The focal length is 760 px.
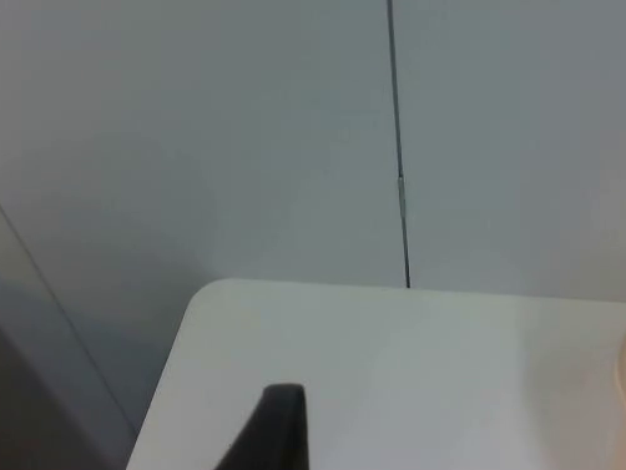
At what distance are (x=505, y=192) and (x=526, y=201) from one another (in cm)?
2.0

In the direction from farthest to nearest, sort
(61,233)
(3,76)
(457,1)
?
(61,233), (3,76), (457,1)

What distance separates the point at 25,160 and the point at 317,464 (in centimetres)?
37.0

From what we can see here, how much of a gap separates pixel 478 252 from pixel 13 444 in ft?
2.77

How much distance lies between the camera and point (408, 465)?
614 mm

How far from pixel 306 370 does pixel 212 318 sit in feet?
0.38

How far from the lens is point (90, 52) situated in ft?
1.93

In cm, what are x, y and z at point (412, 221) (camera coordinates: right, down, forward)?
(8.7, -1.2, 66.8)

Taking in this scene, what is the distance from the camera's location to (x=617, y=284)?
0.69m

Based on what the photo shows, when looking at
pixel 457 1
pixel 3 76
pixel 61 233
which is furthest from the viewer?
pixel 61 233

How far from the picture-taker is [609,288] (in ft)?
2.27

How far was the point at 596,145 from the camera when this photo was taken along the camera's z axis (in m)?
0.57

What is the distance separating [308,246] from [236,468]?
2.057ft

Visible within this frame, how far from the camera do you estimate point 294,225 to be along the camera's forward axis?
2.292 feet

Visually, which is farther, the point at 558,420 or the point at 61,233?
the point at 61,233

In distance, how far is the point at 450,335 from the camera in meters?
0.70

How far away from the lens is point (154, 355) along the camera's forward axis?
921 mm

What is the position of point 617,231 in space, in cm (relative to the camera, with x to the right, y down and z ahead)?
(25.3, -0.3, 63.5)

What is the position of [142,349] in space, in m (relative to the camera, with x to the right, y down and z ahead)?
(-0.201, 0.136, 0.913)

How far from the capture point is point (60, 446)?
1171 millimetres

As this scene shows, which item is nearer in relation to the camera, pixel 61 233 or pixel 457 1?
pixel 457 1

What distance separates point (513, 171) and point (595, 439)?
22.3 centimetres

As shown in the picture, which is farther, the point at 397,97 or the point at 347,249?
the point at 347,249
